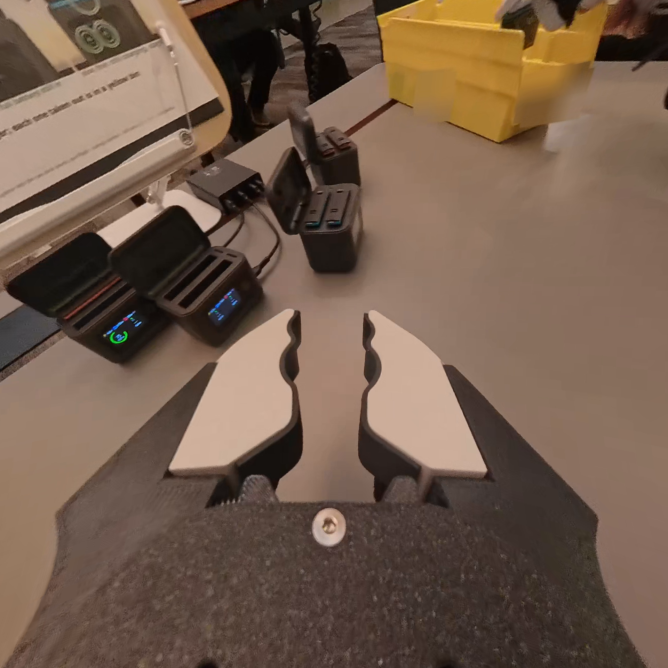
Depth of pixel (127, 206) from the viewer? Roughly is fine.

approximately 47 cm

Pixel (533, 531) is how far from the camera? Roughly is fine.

approximately 5 cm

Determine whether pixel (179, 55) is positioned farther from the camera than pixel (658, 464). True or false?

true

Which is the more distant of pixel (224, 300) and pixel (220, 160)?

pixel (220, 160)

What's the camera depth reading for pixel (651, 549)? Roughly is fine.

approximately 13 cm

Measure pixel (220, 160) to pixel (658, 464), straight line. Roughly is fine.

approximately 55 cm

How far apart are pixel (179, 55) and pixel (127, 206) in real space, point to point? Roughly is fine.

approximately 29 cm

